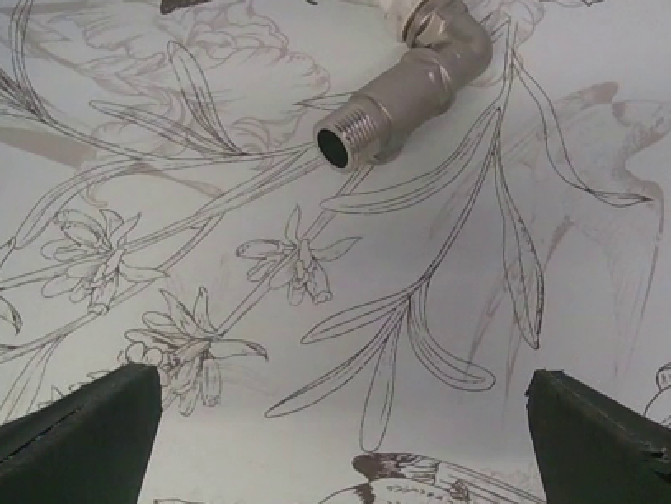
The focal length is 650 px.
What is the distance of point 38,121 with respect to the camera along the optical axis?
0.906ft

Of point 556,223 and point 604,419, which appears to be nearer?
point 604,419

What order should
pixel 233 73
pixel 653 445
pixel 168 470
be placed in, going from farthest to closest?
pixel 233 73
pixel 168 470
pixel 653 445

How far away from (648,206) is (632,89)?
0.160 ft

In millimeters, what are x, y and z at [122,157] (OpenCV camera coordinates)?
(-86, -38, 267)

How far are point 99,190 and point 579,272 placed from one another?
188 mm

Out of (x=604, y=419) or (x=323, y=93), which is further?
(x=323, y=93)

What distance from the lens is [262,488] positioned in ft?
0.728

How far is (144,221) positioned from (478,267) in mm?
130

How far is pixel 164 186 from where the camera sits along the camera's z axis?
261 millimetres

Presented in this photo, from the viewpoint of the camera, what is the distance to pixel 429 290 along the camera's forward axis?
0.237m

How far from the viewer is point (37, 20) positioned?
0.292 m

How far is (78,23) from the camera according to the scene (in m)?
0.289

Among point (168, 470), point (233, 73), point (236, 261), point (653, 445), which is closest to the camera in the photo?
point (653, 445)

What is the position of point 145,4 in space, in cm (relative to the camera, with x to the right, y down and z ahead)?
(-8.1, -10.6, 28.8)

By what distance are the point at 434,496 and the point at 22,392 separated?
0.157 metres

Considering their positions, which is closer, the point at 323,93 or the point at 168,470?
the point at 168,470

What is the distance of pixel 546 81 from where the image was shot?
25.8 cm

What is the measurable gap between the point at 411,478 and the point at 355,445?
0.022 m

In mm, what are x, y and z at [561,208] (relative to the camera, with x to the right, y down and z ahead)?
(85, -16, 242)

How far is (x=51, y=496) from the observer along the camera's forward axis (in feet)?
0.313

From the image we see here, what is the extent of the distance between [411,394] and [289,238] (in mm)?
75

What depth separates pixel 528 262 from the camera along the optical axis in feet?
0.777
